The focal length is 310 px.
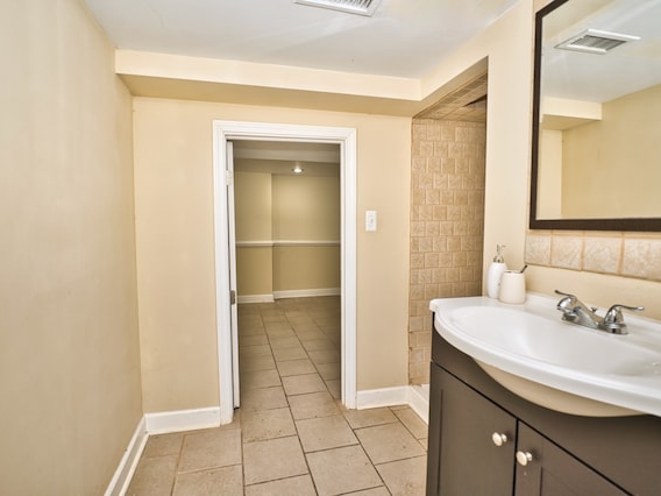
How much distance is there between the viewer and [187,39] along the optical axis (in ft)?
4.92

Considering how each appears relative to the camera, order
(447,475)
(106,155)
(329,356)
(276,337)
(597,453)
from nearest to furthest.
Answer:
(597,453) → (447,475) → (106,155) → (329,356) → (276,337)

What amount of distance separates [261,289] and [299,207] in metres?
1.61

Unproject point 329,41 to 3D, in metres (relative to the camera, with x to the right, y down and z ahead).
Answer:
(-0.01, -1.02, 1.56)

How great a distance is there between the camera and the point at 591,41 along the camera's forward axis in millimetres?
1079

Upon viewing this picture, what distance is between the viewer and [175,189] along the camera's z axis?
1.91m

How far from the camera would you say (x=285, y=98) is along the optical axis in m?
1.91

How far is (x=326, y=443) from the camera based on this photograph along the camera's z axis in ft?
6.26

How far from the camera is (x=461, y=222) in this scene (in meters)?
2.42

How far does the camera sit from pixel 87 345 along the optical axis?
48.5 inches

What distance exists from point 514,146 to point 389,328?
1.45 meters

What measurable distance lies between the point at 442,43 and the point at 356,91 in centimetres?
51

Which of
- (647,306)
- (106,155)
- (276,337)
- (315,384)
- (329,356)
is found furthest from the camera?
(276,337)

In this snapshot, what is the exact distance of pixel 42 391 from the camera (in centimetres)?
93

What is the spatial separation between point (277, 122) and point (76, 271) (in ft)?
4.60

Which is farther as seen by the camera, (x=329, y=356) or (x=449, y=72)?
(x=329, y=356)

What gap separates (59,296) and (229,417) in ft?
4.76

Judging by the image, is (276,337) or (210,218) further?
(276,337)

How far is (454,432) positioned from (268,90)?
6.14 ft

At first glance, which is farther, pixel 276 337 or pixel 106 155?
pixel 276 337

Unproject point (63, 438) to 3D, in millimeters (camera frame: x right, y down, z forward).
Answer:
(-917, 651, 1037)

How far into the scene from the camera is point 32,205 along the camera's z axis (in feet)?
2.95

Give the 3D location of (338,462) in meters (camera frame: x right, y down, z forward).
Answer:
(0.04, 1.19, 1.75)
